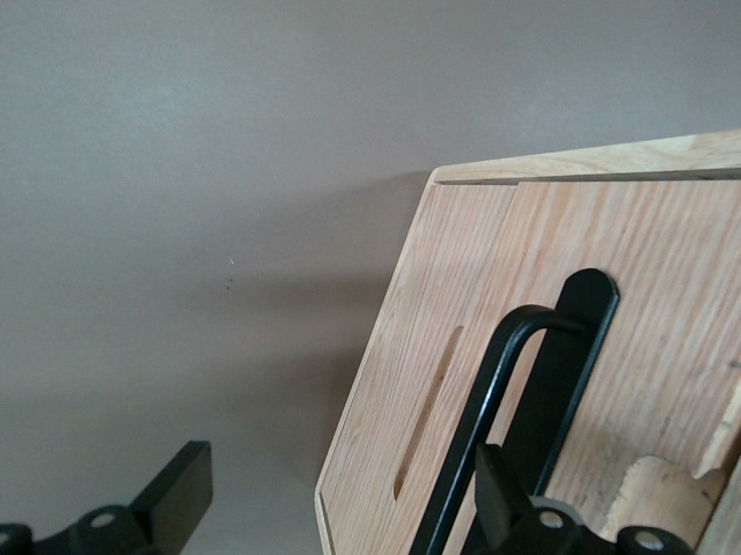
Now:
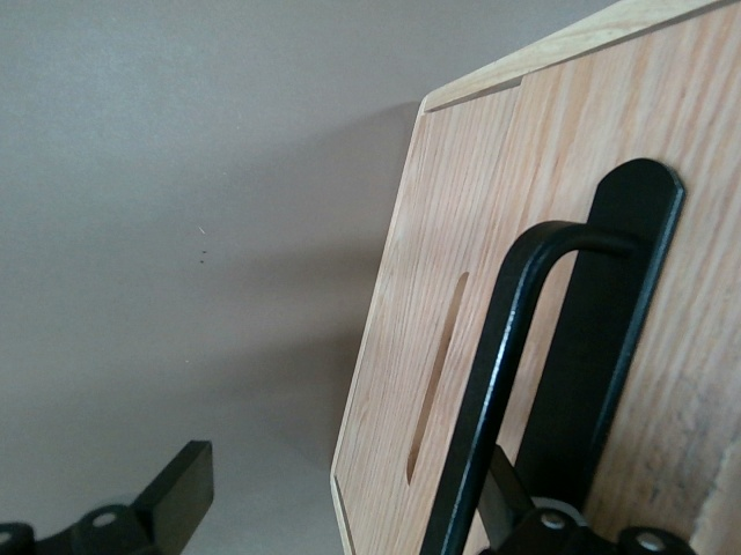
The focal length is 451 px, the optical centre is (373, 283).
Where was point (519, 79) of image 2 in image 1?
[516, 180]
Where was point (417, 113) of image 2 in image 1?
[427, 181]
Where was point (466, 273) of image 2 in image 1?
[460, 326]
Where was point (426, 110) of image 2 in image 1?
[436, 181]
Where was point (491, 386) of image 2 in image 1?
[480, 417]
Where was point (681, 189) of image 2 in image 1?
[617, 295]
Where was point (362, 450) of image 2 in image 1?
[351, 469]
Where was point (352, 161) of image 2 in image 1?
[368, 215]
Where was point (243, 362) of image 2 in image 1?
[251, 380]
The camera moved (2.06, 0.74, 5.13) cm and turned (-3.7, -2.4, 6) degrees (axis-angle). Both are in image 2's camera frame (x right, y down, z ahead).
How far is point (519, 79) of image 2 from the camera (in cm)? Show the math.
In image 1: (516, 180)
Lens distortion: small
Without the rotation = (516, 180) rotated by (3.7, 2.4, -6) degrees = (526, 131)
Disparity in y = 131 − 79 = 52 px
Pixels from centre = 131 − 283 = -152 px
Depth = (focal length × move down − pixels from centre × move ahead) / disparity = (451 × 0.74 − (-152) × 5.13) / 52 = (333.74 − (-779.76)) / 52 = 1113.5 / 52 = 21.4 cm
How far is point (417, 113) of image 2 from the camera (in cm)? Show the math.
In image 1: (427, 181)
Lens distortion: small
Without the rotation = (427, 181) rotated by (3.7, 2.4, -6) degrees = (435, 143)
Disparity in y = 143 − 113 = 30 px
Pixels from centre = 143 − 283 = -140 px
Depth = (focal length × move down − pixels from centre × move ahead) / disparity = (451 × 0.74 − (-140) × 5.13) / 30 = (333.74 − (-718.2)) / 30 = 1051.94 / 30 = 35.1 cm
